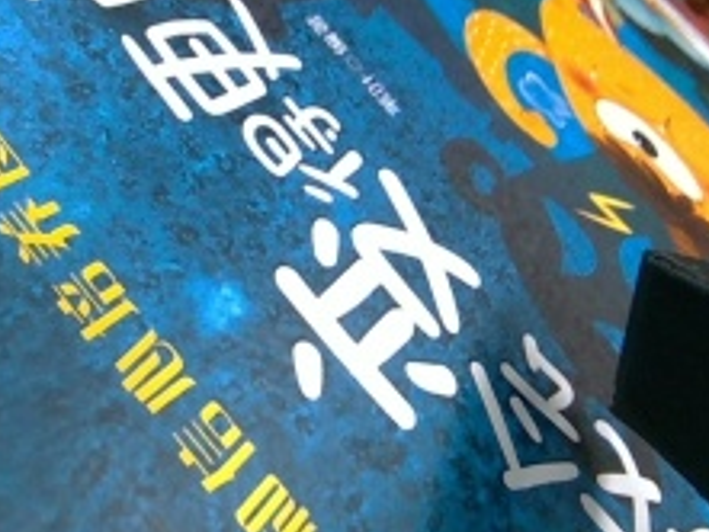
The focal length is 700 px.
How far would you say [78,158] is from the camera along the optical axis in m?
0.071

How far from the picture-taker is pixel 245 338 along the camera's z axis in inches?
2.88

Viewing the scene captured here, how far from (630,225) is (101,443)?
11.7 cm

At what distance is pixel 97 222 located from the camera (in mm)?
69

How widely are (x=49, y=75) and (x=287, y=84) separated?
0.036m

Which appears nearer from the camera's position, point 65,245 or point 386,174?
point 65,245

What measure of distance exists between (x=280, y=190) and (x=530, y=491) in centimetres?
4.6

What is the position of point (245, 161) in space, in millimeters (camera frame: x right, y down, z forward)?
(-14, -13, 86)

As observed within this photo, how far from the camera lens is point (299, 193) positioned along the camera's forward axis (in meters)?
0.089

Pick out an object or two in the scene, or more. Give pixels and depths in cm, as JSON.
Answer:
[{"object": "blue book", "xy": [190, 241], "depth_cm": 7.5}]

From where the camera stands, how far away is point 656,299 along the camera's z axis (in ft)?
0.298

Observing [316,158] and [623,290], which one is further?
[623,290]

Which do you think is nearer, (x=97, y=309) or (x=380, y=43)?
(x=97, y=309)

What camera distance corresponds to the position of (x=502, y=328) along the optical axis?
0.328ft

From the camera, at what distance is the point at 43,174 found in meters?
0.067

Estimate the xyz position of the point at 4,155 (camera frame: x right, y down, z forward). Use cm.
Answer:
(-3.5, -1.1, 6.6)

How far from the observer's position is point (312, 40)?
0.360 feet
